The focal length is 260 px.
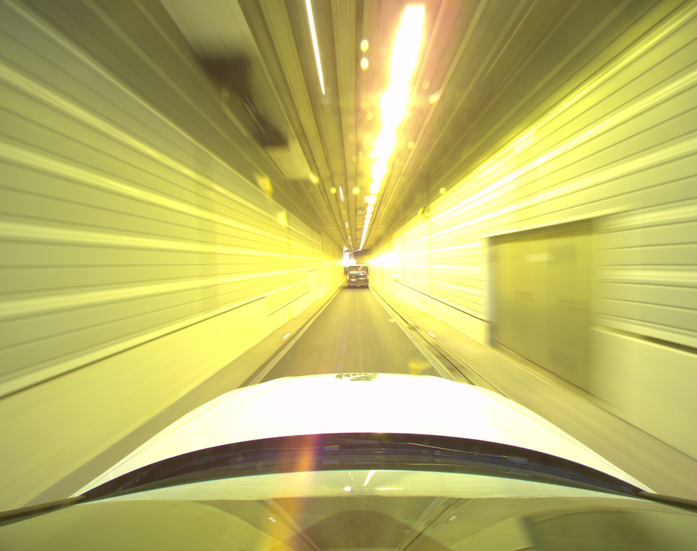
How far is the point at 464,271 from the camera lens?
20.4ft

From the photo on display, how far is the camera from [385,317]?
912 cm

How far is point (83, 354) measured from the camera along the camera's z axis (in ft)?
7.04

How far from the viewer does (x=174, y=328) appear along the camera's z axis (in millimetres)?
3227

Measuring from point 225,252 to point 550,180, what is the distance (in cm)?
503

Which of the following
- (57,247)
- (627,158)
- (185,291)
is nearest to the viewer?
(57,247)

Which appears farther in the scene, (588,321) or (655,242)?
(588,321)

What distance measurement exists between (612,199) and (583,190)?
0.40 m

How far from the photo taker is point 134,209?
2685 millimetres

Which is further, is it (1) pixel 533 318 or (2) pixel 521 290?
(2) pixel 521 290

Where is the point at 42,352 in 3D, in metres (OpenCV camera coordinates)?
(-2.23, 0.56, 1.87)

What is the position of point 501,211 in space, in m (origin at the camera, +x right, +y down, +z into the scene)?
(2.60, -1.07, 4.56)

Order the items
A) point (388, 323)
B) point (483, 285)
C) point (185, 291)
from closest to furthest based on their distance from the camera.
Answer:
point (185, 291), point (483, 285), point (388, 323)

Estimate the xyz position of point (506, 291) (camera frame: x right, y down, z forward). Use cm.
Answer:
(278, 31, 474)

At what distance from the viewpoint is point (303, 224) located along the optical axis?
1169cm

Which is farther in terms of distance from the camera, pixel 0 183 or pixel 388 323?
pixel 388 323

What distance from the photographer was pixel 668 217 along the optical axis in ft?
7.10

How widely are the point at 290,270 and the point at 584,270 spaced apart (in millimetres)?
7641

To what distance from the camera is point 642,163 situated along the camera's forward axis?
2.35 meters

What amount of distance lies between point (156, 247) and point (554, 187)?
16.2 ft

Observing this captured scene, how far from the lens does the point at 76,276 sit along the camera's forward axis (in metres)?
2.11

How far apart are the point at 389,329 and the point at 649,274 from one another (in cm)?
544

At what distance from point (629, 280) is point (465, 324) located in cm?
397
